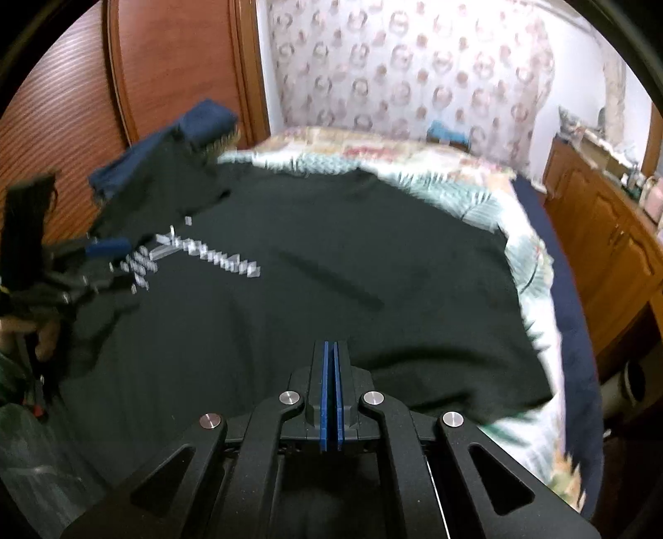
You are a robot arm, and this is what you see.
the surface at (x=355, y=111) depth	66 in
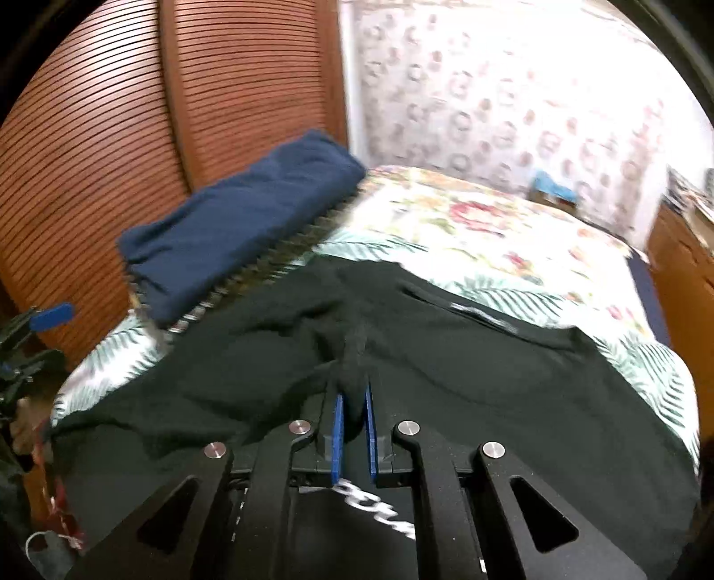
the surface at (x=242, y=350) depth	9 in
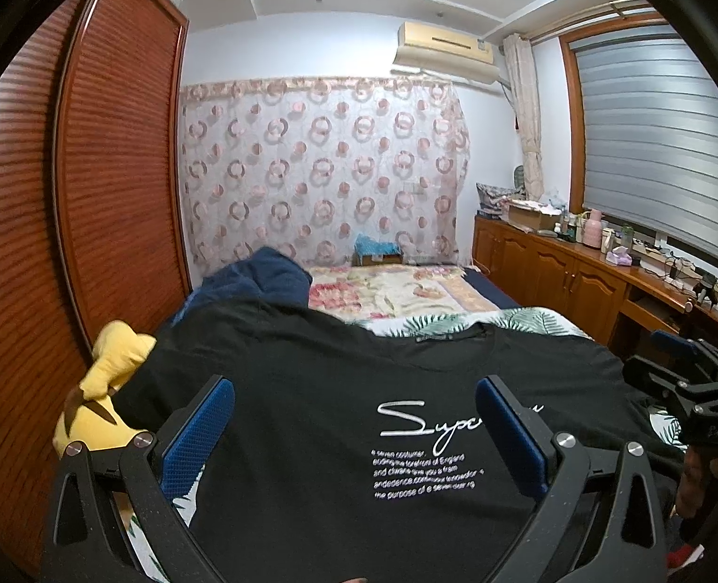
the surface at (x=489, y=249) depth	80 in
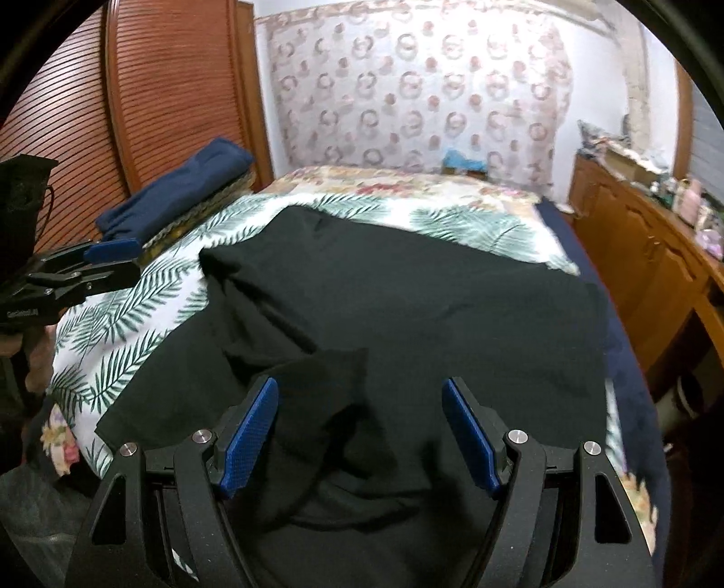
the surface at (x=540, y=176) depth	60 in
